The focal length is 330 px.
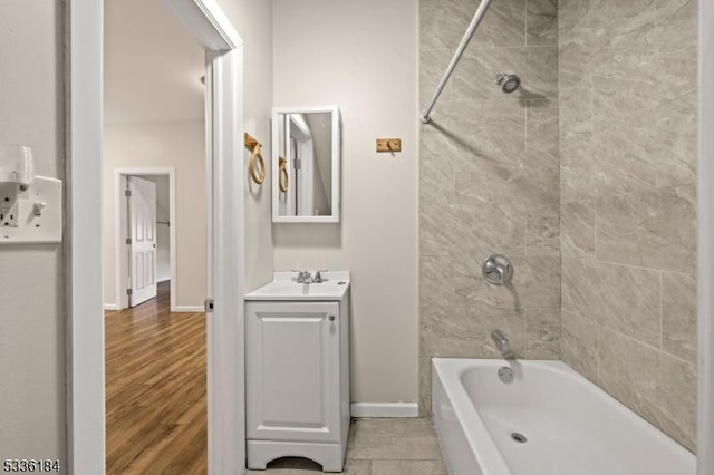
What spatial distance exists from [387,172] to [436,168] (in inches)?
11.8

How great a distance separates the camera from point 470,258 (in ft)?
6.41

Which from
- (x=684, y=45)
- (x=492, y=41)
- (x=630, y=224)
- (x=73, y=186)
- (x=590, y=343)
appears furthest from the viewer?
(x=492, y=41)

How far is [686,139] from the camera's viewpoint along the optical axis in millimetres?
1143

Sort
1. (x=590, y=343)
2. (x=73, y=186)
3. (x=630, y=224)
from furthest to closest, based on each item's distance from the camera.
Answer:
(x=590, y=343), (x=630, y=224), (x=73, y=186)

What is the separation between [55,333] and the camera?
0.60 m

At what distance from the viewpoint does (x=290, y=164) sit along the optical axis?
2066 mm

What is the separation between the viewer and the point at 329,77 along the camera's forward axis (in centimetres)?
210

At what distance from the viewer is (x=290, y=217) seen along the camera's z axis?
205 cm

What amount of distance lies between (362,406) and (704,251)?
207cm

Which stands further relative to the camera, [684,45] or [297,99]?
[297,99]

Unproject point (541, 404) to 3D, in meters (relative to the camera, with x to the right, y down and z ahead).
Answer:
(0.99, 0.90, 1.78)

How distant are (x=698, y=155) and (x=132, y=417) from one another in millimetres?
2634

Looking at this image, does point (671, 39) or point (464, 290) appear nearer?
point (671, 39)

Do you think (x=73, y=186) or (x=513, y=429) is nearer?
(x=73, y=186)

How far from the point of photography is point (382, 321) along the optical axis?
81.5 inches

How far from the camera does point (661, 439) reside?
1.21 meters

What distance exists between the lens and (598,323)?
1.60m

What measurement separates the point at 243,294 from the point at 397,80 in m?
1.57

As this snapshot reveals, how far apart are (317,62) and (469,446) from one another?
216 centimetres

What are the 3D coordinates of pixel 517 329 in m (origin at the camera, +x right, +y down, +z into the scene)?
(0.94, 0.54, 1.93)

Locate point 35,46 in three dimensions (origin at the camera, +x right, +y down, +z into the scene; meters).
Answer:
(-0.54, -0.32, 0.56)

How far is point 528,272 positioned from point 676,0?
130 centimetres
